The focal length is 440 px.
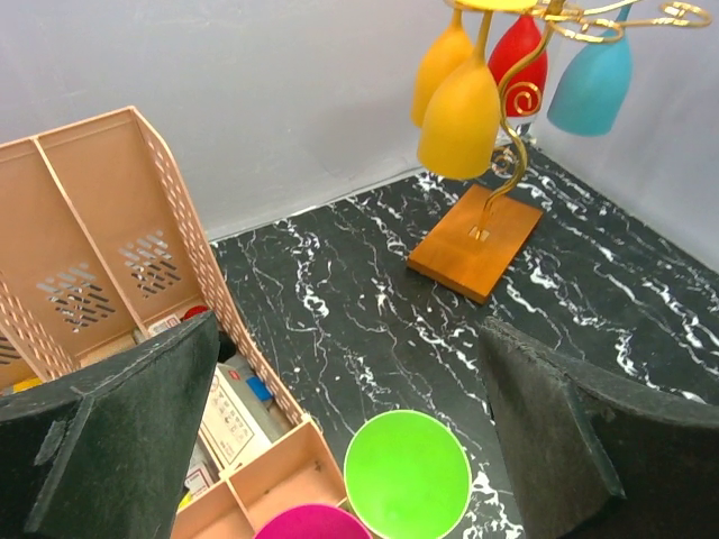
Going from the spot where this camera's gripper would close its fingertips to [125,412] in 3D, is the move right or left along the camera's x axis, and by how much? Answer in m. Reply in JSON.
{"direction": "left", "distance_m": 0.044}

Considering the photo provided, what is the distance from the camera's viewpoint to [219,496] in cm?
36.1

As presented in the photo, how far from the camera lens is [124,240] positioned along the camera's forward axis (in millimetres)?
458

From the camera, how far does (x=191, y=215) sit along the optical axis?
1.248ft

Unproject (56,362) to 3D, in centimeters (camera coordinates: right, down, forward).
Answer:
(-27.6, 8.4, 40.8)

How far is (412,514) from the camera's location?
34.0 centimetres

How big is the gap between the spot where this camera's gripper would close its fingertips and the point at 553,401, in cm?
7.3

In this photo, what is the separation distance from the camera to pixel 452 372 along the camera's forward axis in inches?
20.38

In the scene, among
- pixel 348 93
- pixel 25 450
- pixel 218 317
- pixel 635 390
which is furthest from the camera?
pixel 348 93

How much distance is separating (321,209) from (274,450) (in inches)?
16.77

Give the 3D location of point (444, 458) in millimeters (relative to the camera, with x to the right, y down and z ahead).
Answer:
(65, 130, 305)

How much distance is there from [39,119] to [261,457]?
439 millimetres

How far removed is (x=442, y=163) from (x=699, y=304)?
1.399 feet

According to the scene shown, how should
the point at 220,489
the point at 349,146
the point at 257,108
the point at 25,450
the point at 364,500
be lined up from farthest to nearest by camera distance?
the point at 349,146 > the point at 257,108 > the point at 220,489 > the point at 364,500 > the point at 25,450

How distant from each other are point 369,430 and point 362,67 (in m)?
0.53

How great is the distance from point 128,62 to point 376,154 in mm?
398

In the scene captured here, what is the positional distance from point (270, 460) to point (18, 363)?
0.993ft

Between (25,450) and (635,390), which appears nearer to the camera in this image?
(25,450)

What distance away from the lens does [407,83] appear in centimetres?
69.9

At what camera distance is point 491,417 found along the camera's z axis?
48.1 cm

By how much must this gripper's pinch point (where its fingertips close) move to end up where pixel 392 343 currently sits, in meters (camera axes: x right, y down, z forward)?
(0.053, 0.068, 0.395)

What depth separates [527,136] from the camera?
916 mm

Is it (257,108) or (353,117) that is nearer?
(257,108)

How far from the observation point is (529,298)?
1.949ft

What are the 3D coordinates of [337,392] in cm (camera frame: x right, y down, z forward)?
(-1.6, 13.6, 50.0)

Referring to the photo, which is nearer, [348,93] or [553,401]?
[553,401]

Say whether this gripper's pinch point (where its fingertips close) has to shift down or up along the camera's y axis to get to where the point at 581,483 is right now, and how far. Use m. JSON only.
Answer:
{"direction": "down", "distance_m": 0.020}
